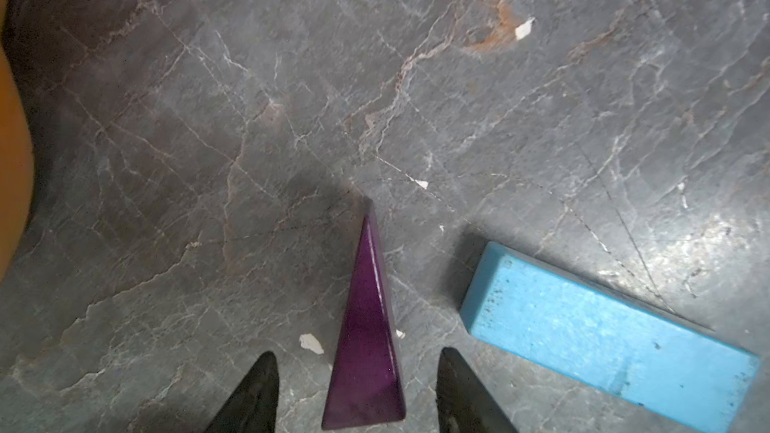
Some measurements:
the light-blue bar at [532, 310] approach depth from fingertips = 1.4 cm
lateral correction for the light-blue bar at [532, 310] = 5.5 cm to the right
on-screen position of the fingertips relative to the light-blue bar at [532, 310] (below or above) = below
